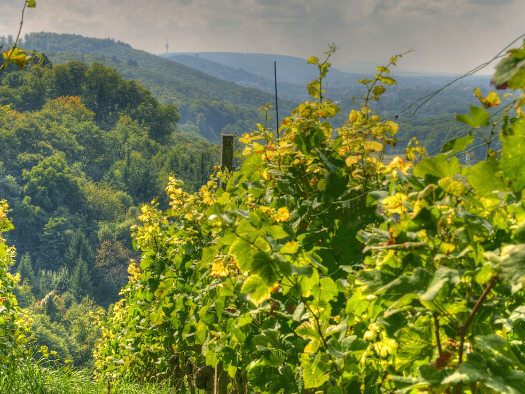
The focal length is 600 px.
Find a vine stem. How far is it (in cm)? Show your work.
Location: (472, 317)
Edge pixels: (457, 364), (494, 276)
Apparent size = sqrt((494 - 457)^2 + (364 - 276)^2) = 95 px
Physical size: about 20.2 cm
Depth = focal length * physical size / apparent size = 600 * 20.2 / 95 = 127.6 cm
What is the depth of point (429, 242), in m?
1.38
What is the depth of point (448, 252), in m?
1.35
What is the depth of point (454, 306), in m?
1.32
